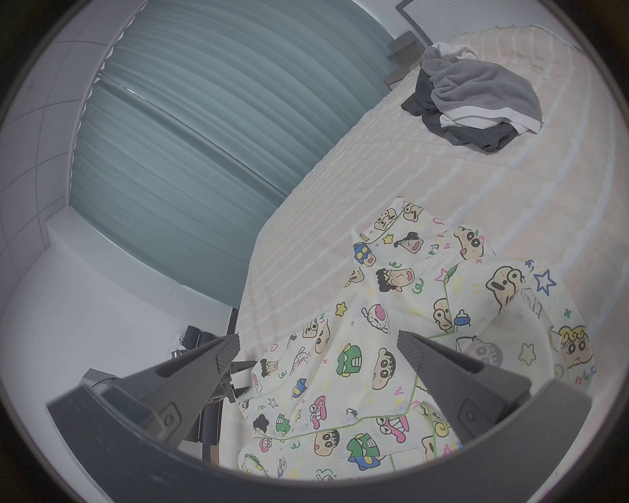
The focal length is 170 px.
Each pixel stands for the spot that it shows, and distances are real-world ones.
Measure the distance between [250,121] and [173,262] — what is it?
5.477ft

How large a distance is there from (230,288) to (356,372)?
2.125 m

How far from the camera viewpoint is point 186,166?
111.4 cm

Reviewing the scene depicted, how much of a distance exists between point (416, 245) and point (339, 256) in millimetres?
179

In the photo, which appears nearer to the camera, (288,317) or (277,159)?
(288,317)

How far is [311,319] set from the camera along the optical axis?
1.126ft

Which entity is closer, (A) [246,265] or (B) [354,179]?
(B) [354,179]

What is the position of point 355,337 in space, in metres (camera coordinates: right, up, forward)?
(0.064, -0.131, 0.240)

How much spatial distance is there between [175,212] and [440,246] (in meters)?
1.892

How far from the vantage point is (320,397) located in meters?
0.217

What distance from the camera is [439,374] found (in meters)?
0.054

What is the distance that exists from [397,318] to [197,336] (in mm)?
2158

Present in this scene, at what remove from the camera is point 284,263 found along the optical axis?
0.614 m

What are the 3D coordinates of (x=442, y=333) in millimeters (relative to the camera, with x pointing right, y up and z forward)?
(141, -89, 148)

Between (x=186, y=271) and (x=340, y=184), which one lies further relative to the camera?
(x=186, y=271)

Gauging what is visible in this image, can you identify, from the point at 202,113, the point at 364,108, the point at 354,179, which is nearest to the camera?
the point at 354,179

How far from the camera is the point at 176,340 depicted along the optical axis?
56.35 inches

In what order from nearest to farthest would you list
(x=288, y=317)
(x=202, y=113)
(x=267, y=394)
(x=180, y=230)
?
(x=267, y=394) → (x=288, y=317) → (x=202, y=113) → (x=180, y=230)

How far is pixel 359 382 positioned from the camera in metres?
0.194

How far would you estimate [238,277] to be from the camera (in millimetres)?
1924

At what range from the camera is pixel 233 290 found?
2.030 meters

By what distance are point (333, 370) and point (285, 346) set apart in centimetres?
14.3

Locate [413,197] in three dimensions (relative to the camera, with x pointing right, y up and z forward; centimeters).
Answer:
(19.1, 10.4, 29.1)
